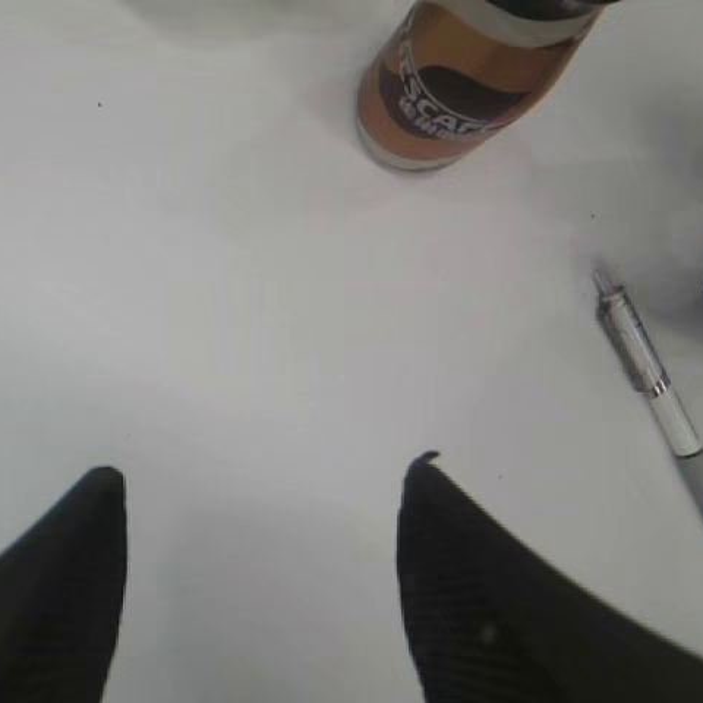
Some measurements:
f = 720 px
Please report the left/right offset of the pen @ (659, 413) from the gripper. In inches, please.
The side-to-side move that centers the gripper on the pen @ (659, 413) is 7.3 inches right.

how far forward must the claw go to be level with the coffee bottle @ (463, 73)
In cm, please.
The forward distance from the fingertips along the gripper's pointing direction to the coffee bottle @ (463, 73) is 16.0 centimetres.

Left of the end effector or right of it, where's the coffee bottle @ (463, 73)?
To line up with the coffee bottle @ (463, 73), the gripper must shift right.

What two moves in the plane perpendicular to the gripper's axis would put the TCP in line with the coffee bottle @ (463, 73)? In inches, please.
Aligning the claw with the coffee bottle @ (463, 73) in gripper coordinates takes 2.7 inches right and 2.5 inches up.

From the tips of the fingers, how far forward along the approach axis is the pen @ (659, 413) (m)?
In the pointing direction, the distance still to close between the jaws and the pen @ (659, 413) is 0.201 metres.

